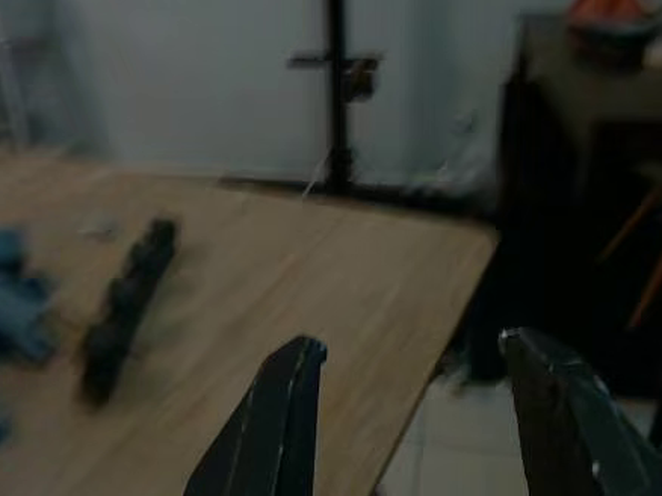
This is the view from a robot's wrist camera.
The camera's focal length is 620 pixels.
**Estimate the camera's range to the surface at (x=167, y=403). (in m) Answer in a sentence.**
The camera sees the surface at (x=167, y=403) at a depth of 0.374 m.

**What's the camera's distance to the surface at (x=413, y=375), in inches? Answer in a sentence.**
From where the picture was taken, the surface at (x=413, y=375) is about 14.8 in away.

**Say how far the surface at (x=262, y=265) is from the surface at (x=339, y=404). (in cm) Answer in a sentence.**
Between the surface at (x=262, y=265) and the surface at (x=339, y=404), the distance is 17.5 cm.

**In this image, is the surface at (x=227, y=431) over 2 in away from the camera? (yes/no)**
Yes.

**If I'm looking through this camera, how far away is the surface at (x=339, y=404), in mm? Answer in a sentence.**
The surface at (x=339, y=404) has a depth from the camera of 360 mm.

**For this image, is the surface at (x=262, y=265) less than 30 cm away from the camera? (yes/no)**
No.

